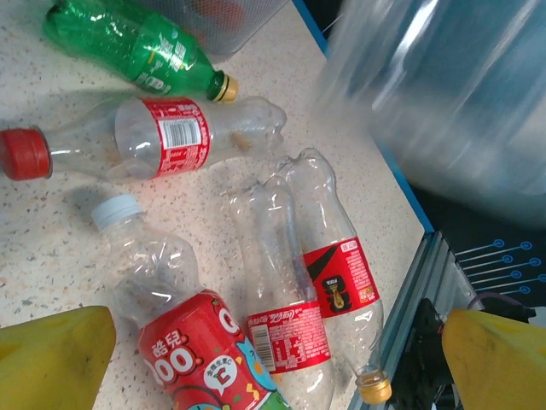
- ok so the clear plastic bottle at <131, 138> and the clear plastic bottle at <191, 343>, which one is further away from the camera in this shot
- the clear plastic bottle at <131, 138>
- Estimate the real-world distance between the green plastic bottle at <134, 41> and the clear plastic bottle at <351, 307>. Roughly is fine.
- around 29 cm
